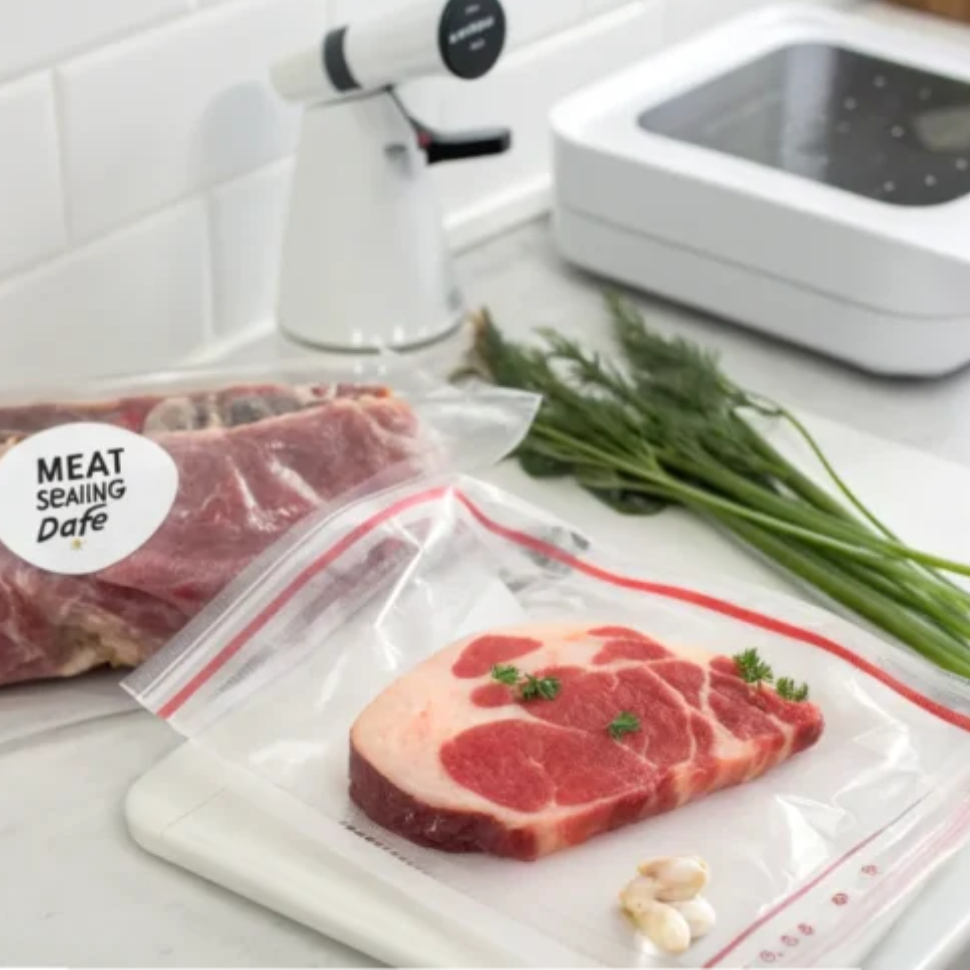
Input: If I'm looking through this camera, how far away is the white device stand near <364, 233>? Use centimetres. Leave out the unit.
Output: 130.2
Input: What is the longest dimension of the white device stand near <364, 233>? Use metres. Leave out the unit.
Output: 0.114
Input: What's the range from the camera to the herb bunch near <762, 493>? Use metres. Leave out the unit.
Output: 1.208
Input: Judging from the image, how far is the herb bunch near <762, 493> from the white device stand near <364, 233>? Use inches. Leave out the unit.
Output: 8.9
